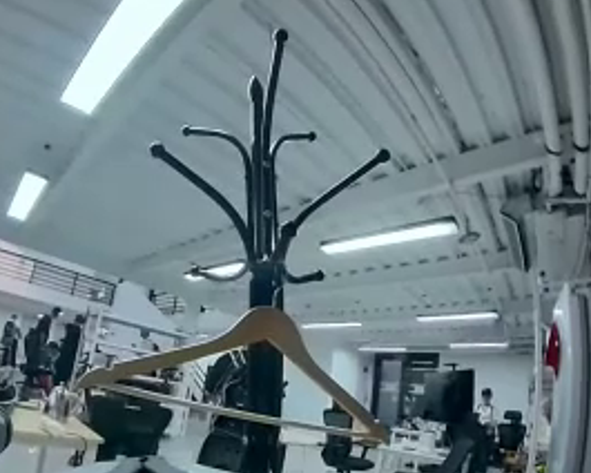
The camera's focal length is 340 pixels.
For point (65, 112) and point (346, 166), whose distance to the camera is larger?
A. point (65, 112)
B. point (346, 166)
B.
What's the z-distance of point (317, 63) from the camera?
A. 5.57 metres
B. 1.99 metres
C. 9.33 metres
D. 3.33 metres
B.
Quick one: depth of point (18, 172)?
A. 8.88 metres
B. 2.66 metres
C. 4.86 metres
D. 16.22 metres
B.
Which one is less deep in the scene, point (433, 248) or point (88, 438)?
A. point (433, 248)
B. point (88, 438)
B.
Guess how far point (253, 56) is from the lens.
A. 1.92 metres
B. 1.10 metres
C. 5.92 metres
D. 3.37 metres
A.
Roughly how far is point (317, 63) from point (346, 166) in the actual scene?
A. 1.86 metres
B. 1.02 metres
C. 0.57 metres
B.
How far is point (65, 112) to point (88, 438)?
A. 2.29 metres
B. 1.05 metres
A.
